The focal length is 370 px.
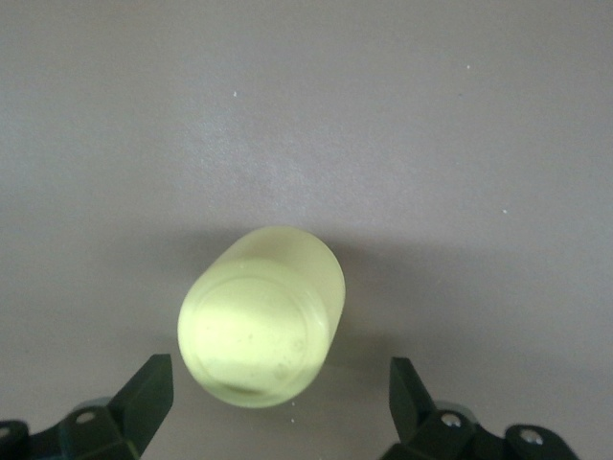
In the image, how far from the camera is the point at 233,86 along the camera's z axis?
210 millimetres

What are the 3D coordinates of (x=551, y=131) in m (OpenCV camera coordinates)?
(0.134, -0.055, 0.204)

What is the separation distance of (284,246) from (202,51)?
130 mm

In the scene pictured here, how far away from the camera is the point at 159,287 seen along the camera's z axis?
217 millimetres

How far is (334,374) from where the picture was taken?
0.705 ft

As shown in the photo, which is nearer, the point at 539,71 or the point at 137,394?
the point at 137,394

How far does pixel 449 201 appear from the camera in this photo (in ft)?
0.681

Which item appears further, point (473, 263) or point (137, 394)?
point (473, 263)

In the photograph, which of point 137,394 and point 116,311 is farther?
point 116,311

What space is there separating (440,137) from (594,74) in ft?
0.294

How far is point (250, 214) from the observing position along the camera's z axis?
0.213 metres

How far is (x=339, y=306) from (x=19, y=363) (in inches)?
7.85

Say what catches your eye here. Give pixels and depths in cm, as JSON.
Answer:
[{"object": "yellow cup", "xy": [261, 316], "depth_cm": 12.9}]

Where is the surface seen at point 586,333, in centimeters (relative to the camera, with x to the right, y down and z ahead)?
(15.7, 5.8, 20.7)

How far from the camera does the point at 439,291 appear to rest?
0.210 meters

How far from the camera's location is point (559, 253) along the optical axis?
0.206m

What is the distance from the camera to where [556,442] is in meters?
0.095

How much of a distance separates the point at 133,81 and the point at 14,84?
2.81 inches
